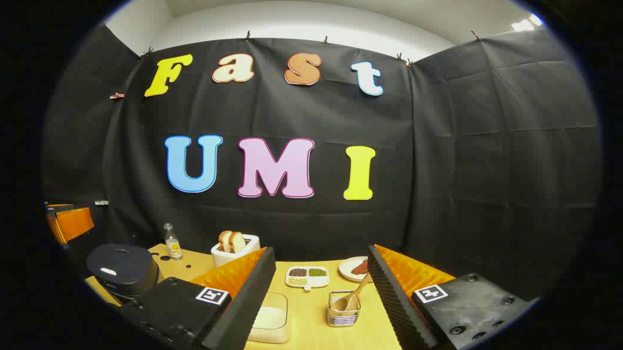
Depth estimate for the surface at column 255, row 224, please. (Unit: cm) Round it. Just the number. 85
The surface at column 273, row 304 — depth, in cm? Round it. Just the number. 45
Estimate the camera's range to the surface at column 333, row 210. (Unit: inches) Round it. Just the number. 37
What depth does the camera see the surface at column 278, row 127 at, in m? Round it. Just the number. 0.89
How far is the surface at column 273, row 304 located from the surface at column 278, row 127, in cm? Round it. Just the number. 85
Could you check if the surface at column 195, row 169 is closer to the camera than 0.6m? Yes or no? No
